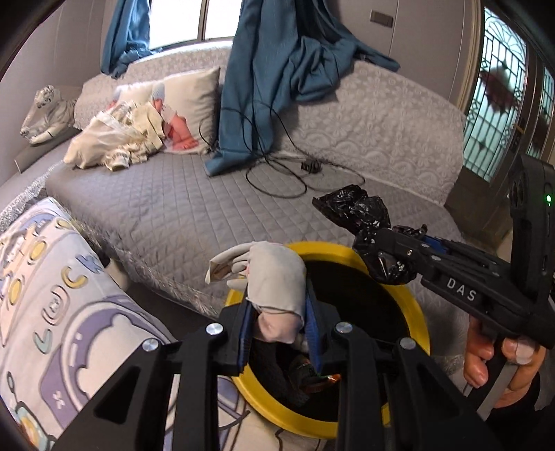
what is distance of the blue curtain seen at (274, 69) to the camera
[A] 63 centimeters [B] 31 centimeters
A
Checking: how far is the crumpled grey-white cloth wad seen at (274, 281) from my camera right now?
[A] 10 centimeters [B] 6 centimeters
A
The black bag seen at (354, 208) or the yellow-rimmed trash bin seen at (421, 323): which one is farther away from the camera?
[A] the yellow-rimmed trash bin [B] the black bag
A
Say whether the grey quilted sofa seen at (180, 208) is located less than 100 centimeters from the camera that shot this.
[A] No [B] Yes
B
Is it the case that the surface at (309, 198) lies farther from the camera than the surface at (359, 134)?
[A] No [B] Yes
A
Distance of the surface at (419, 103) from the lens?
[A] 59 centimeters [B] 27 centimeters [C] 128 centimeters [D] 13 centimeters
A
